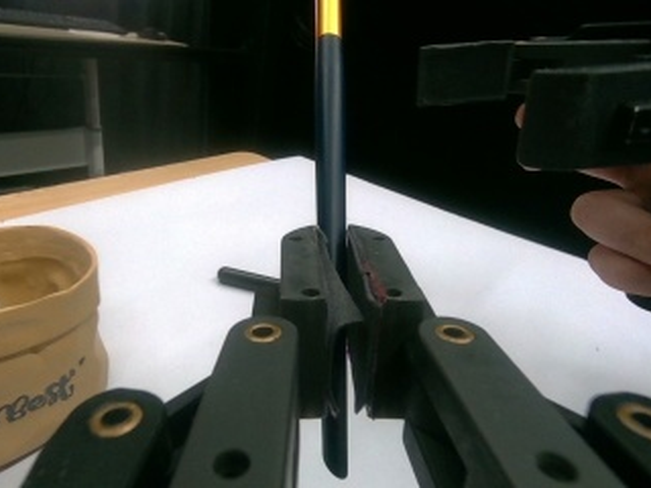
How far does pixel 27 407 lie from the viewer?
162mm

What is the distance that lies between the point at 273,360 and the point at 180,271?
278mm

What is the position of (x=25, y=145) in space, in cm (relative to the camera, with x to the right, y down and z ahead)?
(-106.0, -34.9, 146.9)

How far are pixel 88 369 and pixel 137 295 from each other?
0.105 meters

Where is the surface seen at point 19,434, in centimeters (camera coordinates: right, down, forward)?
(-12.2, 7.6, 16.5)

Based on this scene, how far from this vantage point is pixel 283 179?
1.775 ft

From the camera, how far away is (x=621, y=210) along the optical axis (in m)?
0.183

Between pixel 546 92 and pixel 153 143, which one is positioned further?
pixel 153 143

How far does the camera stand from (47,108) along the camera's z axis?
1488 millimetres

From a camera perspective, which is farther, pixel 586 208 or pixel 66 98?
pixel 66 98

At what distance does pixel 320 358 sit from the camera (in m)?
0.077

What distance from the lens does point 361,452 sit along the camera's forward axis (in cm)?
21.5

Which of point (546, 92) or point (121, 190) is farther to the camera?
point (121, 190)

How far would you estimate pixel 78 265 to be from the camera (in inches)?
7.66

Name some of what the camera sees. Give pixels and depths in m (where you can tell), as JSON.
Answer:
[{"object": "pen", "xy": [251, 277], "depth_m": 0.314}, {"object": "handle", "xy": [328, 184]}]

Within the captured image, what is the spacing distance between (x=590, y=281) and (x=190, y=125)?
216.2 centimetres

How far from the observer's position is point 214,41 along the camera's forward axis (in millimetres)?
1393

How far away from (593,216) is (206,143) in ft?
5.138
